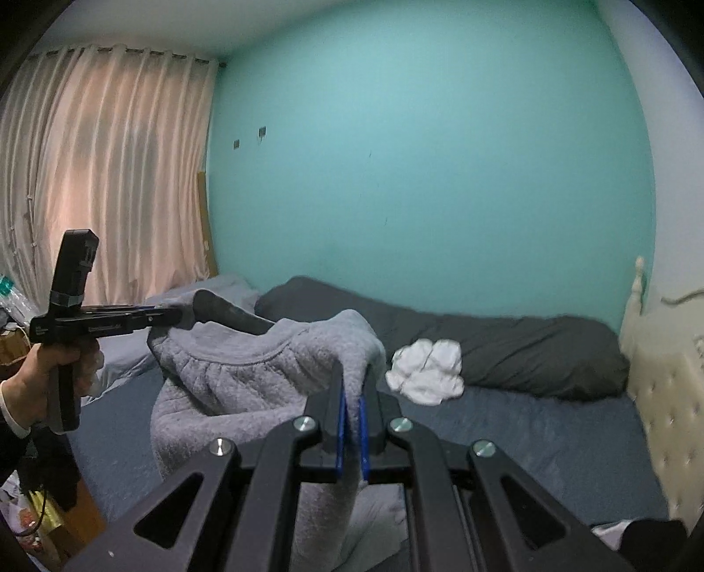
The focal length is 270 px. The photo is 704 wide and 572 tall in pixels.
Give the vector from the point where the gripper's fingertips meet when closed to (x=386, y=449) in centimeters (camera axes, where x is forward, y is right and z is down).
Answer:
(-5.7, 0.9, 0.8)

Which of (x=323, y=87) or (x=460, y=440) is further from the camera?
(x=323, y=87)

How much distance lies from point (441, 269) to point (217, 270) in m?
1.692

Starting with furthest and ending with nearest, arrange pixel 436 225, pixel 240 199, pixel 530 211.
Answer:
pixel 240 199, pixel 436 225, pixel 530 211

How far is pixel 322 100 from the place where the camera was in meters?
1.210

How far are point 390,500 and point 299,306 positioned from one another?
952mm

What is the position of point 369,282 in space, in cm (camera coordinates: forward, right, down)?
(137.7, 9.6, -10.0)

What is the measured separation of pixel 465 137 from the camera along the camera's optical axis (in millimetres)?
953

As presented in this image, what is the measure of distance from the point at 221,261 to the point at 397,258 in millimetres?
1410

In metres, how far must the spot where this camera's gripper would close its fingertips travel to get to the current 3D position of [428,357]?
0.887

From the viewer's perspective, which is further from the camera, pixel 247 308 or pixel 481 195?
pixel 247 308

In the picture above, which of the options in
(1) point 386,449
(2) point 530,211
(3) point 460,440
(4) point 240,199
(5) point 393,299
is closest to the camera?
(1) point 386,449

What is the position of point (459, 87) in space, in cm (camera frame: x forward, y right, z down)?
(87.4, 50.1, -99.0)

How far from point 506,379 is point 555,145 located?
39.75 inches

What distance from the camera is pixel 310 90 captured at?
1.219m

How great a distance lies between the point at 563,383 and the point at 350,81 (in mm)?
1728

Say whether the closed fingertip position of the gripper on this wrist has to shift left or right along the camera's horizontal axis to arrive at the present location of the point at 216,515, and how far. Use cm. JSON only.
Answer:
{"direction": "left", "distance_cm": 3.3}

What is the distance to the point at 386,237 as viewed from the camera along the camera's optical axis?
1.272m

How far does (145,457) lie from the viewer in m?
0.520

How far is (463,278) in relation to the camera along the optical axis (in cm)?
114.2

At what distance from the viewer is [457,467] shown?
6.1 cm

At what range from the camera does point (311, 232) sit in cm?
147.4

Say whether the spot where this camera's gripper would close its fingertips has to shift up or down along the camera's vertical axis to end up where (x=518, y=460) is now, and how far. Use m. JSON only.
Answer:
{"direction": "down", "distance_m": 0.422}

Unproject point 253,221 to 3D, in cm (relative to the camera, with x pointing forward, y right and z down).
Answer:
(166.7, -65.1, -54.3)

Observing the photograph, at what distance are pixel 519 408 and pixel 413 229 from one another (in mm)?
891

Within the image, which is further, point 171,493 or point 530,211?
point 530,211

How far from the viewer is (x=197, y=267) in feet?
6.141
